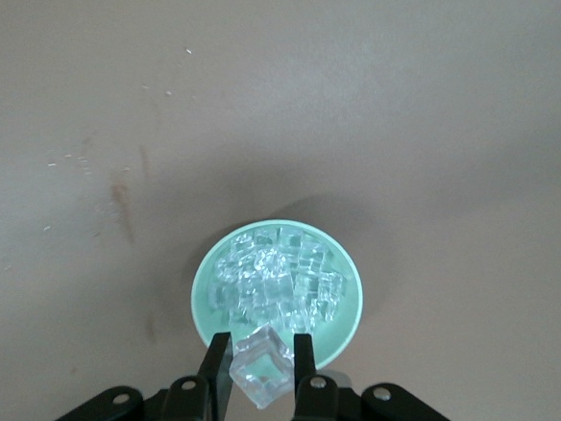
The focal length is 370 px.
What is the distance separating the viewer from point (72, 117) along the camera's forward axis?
0.31 metres

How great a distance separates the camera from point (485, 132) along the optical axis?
31.9 centimetres

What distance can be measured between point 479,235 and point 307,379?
11.17 inches

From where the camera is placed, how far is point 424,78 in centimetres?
31.0

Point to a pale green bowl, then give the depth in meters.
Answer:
(207,273), 0.301 meters

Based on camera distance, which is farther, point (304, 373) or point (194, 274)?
point (194, 274)

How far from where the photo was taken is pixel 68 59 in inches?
11.91

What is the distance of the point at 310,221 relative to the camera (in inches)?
13.13

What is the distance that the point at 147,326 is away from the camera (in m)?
0.35

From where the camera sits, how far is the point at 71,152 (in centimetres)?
31.7

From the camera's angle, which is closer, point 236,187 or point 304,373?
point 304,373

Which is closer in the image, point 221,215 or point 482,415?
point 221,215

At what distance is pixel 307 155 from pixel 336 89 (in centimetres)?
5.9

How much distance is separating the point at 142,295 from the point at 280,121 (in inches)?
7.97

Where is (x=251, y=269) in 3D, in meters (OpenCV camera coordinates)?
(-0.024, 0.050, 0.312)

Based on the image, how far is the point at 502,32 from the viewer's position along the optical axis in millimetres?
303

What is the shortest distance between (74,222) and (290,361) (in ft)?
0.83

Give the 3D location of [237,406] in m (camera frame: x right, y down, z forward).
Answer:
(-0.043, 0.197, 0.370)

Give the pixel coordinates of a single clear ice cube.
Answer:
(261,367)
